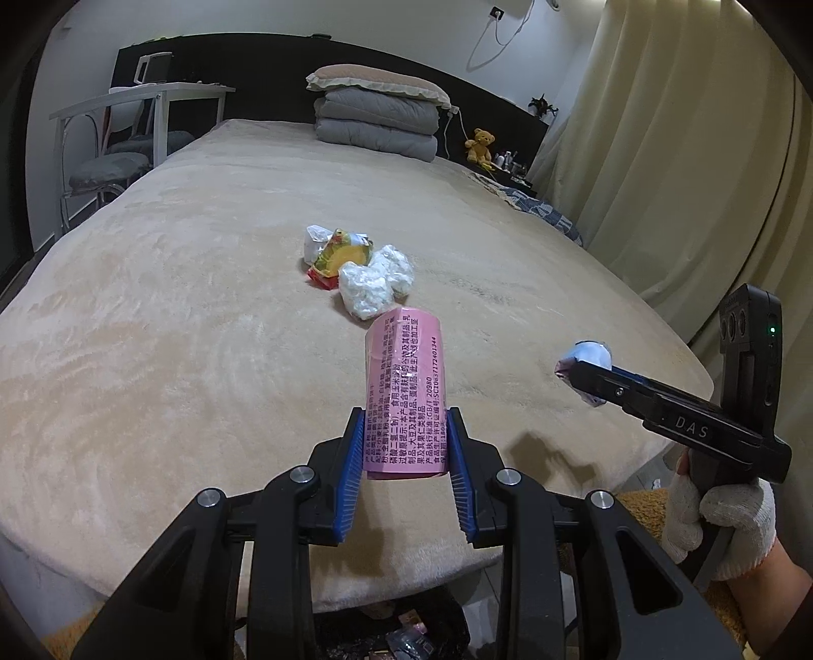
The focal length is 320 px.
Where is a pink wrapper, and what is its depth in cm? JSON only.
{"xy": [405, 394], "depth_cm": 10.4}
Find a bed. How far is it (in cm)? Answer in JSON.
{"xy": [178, 330], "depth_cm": 20.9}
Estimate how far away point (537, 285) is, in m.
0.513
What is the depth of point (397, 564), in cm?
15.9
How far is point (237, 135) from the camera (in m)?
0.907
